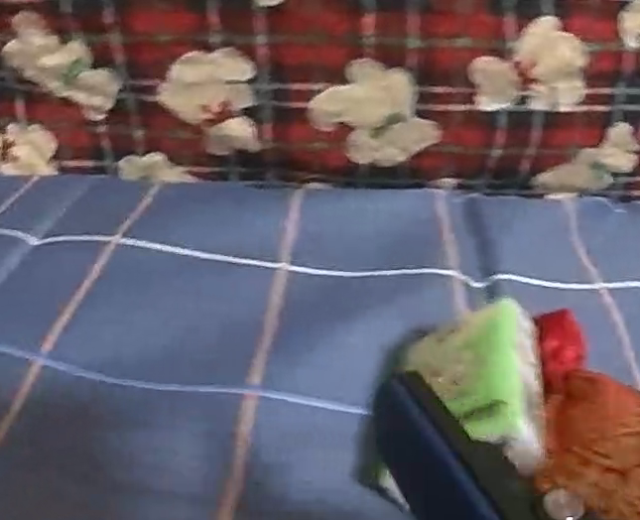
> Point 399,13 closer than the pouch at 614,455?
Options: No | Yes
No
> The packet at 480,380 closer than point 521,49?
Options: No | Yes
Yes
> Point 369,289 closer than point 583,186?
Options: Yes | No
Yes
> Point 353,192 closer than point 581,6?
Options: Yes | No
No
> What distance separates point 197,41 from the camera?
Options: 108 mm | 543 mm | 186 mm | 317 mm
317 mm
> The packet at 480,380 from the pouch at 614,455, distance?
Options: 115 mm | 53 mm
53 mm
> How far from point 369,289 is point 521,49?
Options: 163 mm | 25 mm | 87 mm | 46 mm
163 mm
